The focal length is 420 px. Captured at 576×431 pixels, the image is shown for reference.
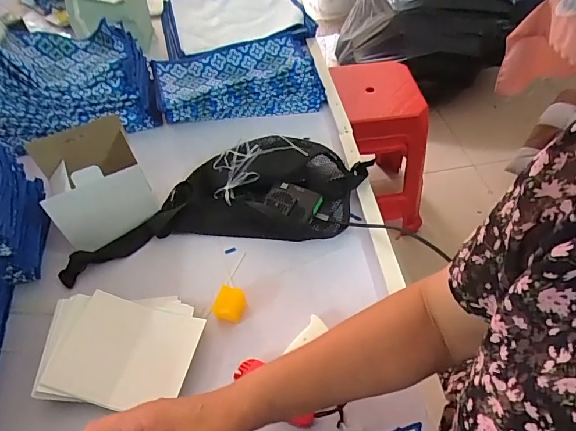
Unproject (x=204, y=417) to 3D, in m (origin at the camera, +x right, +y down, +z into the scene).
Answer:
(-0.066, 0.159, 0.331)

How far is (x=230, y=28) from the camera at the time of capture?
0.97 metres

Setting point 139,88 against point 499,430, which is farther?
point 139,88

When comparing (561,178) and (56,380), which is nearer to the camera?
(561,178)

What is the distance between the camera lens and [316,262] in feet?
1.95

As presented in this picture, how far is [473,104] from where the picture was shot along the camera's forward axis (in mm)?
1735

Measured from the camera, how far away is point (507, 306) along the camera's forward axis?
0.26 m

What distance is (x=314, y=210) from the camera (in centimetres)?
62.4

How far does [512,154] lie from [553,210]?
1571 millimetres

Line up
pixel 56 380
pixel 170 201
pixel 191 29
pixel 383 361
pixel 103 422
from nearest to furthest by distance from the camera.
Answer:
pixel 103 422 < pixel 383 361 < pixel 56 380 < pixel 170 201 < pixel 191 29

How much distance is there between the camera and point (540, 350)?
0.758 ft

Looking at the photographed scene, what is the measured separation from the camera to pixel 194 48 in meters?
0.89

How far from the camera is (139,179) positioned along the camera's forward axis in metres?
0.57

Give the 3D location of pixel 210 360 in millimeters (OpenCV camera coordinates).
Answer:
(-95, 177, 513)

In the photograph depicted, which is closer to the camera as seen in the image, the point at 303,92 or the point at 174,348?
the point at 174,348

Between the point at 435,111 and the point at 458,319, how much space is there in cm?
151.8

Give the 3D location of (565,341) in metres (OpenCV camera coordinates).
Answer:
(0.143, 0.065, 0.217)

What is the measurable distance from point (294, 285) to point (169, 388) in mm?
201

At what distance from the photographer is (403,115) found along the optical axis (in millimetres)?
1139

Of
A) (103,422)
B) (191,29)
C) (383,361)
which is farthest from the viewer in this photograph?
(191,29)

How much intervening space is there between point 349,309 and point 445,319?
6.88 inches

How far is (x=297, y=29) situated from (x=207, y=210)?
48.7 centimetres

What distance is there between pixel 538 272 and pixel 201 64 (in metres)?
0.73
